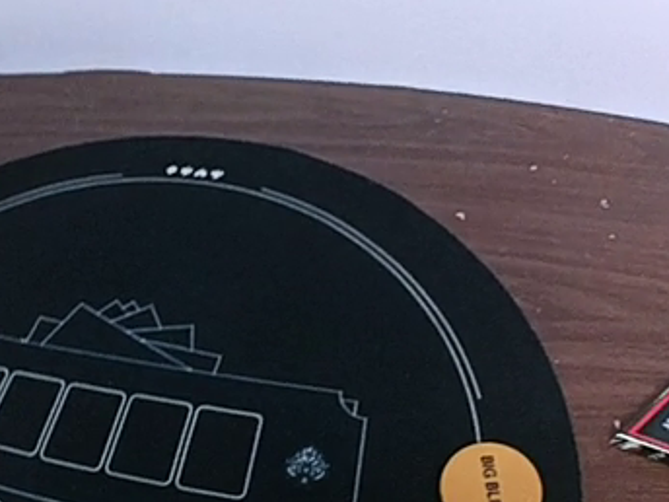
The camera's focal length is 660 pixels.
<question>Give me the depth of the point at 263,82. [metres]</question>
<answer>0.544 metres</answer>
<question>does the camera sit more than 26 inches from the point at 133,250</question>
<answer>no</answer>
